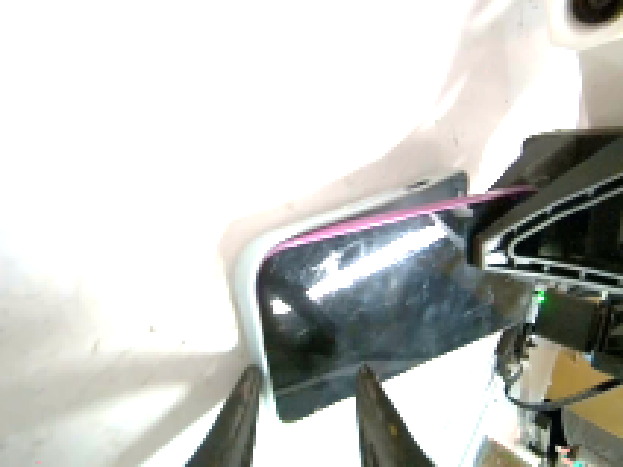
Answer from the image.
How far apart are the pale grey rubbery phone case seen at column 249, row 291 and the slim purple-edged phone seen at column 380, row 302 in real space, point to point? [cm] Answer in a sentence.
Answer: I'd say 5.9 centimeters.
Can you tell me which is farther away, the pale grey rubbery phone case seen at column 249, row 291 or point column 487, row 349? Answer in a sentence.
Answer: Point column 487, row 349, it's more distant.
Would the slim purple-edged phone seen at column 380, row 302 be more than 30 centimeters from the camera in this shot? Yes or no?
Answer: No
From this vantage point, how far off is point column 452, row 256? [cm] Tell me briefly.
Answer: Roughly 13.0 centimeters from the viewpoint.
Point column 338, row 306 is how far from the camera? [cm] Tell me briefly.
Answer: Close to 10.5 centimeters.
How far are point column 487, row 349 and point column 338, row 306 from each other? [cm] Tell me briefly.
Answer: About 29.5 centimeters.
